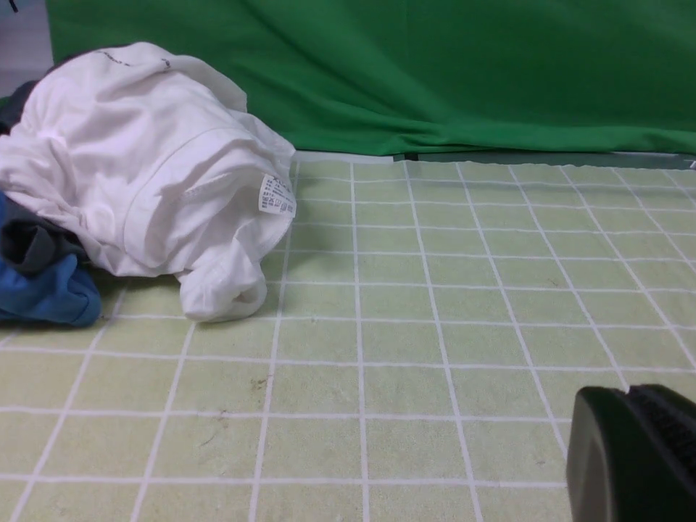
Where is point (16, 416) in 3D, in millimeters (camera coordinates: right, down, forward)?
(-160, 75, 324)

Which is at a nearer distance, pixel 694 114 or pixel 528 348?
pixel 528 348

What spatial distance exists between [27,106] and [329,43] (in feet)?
0.848

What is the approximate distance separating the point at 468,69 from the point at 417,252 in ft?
0.714

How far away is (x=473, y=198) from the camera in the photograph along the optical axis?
1.785ft

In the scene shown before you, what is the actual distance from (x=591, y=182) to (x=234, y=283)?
1.183 feet

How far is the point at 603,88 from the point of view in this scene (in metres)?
0.609

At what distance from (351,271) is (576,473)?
0.339 meters

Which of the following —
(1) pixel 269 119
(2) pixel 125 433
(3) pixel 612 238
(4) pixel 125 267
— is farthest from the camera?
(1) pixel 269 119

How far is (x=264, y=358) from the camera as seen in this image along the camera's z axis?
36.5 centimetres

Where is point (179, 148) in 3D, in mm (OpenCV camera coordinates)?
(-96, -64, 378)

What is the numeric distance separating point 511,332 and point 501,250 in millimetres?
98

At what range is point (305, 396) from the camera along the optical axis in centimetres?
34.1

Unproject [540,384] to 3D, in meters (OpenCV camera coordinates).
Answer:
(0.105, 0.068, 0.354)

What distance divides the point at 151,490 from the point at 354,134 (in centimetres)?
40.0

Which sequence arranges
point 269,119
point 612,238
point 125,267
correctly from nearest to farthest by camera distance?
point 125,267, point 612,238, point 269,119

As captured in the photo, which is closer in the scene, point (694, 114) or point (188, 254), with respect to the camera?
point (188, 254)

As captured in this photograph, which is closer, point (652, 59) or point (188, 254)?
point (188, 254)

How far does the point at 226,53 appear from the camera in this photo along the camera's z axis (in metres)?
0.569

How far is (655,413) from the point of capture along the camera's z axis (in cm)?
10.1

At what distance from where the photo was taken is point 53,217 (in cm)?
36.6

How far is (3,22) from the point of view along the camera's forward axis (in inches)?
34.12

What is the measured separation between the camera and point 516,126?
0.622 meters
